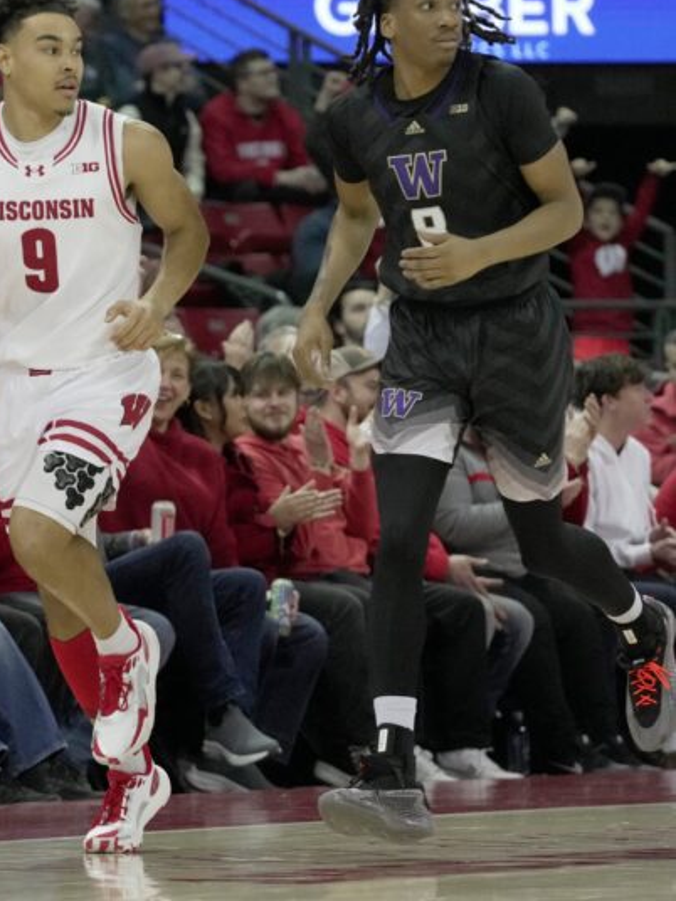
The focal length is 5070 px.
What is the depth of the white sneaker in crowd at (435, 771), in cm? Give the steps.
Edge pixels: (417, 745), (452, 782)
Actual size: about 19.3 cm
Size in pixels = sqrt((452 - 417)^2 + (782 - 745)^2) = 51 px
Distance from the camera = focal length * actual size / size in pixels = 5070 * 19.3 / 51 = 1918.6 cm
